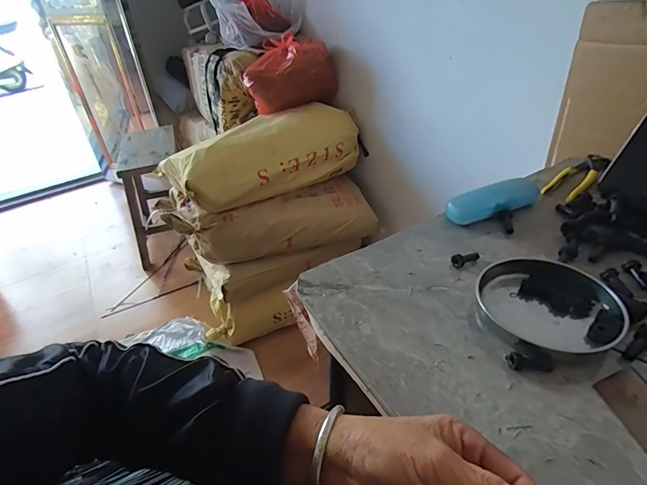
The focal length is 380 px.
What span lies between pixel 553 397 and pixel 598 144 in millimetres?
552

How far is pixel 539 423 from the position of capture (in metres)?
0.387

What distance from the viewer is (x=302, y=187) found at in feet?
4.262

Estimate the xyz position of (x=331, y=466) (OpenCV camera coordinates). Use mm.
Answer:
(4, 137, 238)

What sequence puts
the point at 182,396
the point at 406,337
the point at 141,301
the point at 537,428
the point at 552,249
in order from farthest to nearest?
the point at 141,301 → the point at 552,249 → the point at 406,337 → the point at 537,428 → the point at 182,396

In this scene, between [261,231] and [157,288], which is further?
[157,288]

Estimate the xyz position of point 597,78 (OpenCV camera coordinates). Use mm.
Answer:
(468, -285, 728)

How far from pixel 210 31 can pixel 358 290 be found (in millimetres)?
1677

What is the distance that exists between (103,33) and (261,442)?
251.0 centimetres

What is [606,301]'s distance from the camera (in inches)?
18.77

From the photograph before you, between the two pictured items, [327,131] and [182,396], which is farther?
[327,131]

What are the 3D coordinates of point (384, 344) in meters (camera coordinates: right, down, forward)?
(0.067, 0.117, 0.455)

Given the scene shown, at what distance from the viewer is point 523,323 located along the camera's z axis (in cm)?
47.9

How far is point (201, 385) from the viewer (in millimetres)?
275

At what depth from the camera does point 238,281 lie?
1260mm

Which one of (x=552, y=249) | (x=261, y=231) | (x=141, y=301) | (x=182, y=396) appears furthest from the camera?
(x=141, y=301)

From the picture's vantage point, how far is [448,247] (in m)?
0.593

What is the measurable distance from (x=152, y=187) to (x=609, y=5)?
7.646ft

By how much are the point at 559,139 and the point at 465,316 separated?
521mm

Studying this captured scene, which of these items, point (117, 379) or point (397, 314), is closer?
point (117, 379)

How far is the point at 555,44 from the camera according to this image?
1.412m

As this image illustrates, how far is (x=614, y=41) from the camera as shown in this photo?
0.685 metres

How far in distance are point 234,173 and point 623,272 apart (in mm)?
891
